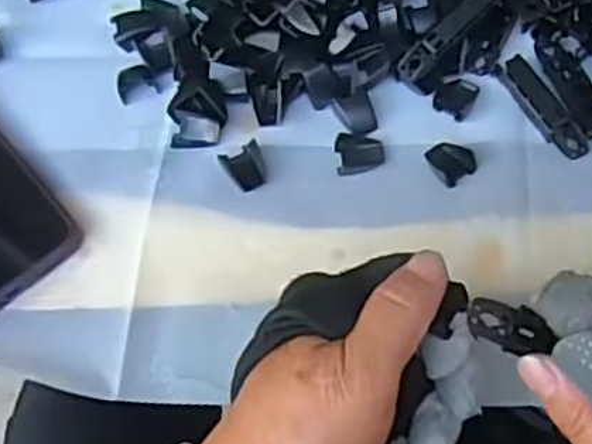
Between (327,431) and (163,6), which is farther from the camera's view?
(163,6)

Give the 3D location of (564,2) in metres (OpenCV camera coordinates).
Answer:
(0.135, -0.111, 0.403)

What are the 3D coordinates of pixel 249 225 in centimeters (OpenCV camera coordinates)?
(-2.0, 0.1, 40.8)

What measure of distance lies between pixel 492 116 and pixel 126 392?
21.0cm

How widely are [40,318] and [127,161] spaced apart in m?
0.085

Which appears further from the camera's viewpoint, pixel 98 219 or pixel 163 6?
pixel 163 6

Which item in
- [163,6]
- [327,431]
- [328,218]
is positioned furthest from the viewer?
[163,6]

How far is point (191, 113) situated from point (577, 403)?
0.793 ft

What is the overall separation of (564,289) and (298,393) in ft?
0.314

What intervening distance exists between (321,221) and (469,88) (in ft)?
0.333

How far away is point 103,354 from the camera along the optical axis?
39.4 cm

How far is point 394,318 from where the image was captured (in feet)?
0.934

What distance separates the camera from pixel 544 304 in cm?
28.4

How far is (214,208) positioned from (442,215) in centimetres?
10.9

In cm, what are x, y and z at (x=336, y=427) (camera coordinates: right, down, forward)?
(1.4, 6.5, 27.4)

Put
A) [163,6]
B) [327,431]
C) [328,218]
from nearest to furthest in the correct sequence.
[327,431] < [328,218] < [163,6]

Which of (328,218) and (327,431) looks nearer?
(327,431)

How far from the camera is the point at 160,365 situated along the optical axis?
391 millimetres

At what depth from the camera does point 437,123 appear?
1.351ft

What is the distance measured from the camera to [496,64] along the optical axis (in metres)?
0.416

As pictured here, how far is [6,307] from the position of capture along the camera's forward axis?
1.349ft

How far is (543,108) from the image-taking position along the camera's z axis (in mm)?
400

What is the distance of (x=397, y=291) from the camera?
291 millimetres
